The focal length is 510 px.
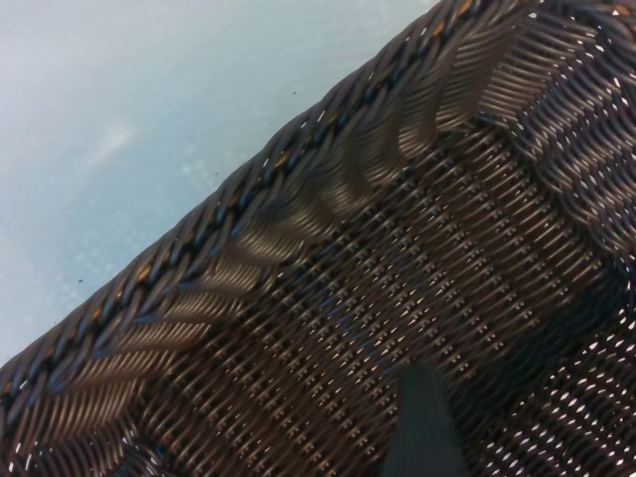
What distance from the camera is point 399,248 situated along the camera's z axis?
251mm

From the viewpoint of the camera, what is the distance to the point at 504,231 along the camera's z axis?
0.829ft

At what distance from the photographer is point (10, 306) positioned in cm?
24.9

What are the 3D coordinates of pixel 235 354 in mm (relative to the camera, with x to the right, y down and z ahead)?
(-44, 63, 253)

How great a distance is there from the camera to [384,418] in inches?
10.16

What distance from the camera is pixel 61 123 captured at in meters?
0.242

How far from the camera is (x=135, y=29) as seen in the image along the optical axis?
0.790 ft

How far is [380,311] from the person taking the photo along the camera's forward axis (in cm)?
25.4

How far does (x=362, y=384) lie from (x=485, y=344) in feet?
0.212

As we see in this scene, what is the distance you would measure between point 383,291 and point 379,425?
0.068 metres

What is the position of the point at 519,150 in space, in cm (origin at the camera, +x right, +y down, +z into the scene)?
(9.4, -3.6, 24.8)

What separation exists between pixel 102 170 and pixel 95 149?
10mm

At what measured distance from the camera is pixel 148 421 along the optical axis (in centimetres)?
25.5

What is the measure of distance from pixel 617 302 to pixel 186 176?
0.221 meters

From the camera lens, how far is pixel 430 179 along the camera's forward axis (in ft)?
0.814

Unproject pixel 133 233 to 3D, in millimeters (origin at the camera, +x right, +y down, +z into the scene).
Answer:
(-92, 4, 249)

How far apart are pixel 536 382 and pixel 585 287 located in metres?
0.053

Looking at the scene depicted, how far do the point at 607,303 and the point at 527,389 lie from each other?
0.058 m
